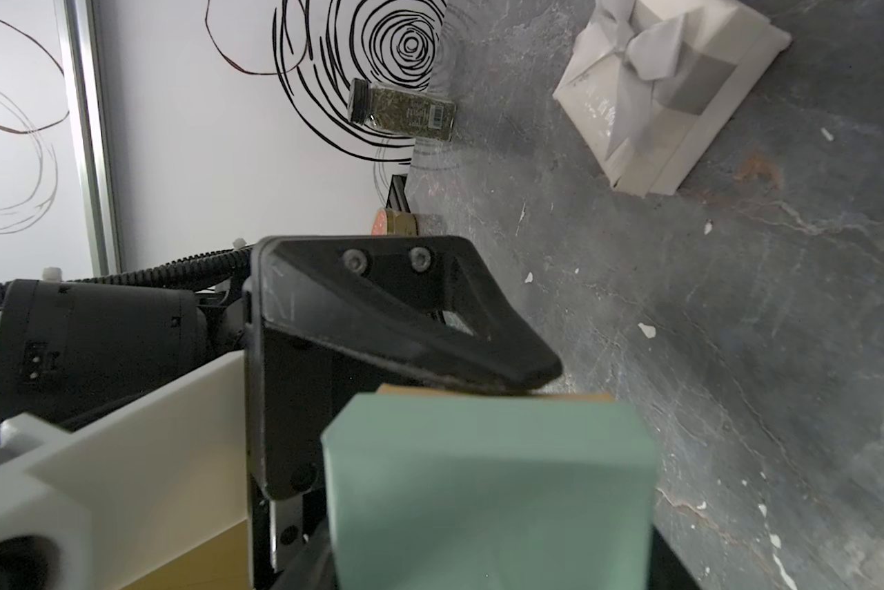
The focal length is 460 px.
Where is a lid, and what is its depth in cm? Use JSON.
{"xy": [489, 524], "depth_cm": 6.8}
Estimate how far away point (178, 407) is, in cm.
12.7
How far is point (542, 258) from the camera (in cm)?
31.6
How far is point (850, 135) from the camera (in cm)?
15.0
